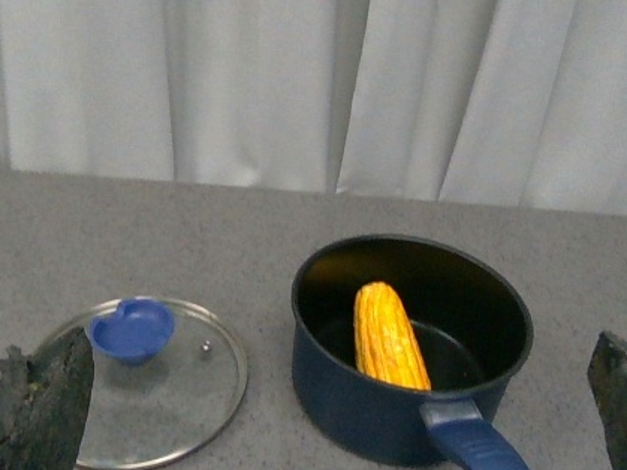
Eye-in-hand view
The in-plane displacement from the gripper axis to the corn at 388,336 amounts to 68 mm to the right and 209 mm down.
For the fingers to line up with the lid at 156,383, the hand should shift 105 mm to the left.
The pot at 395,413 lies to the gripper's right.
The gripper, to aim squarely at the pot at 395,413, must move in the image down.
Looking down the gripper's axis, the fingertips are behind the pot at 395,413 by 187 mm.
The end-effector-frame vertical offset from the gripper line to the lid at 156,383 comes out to 258 mm down.
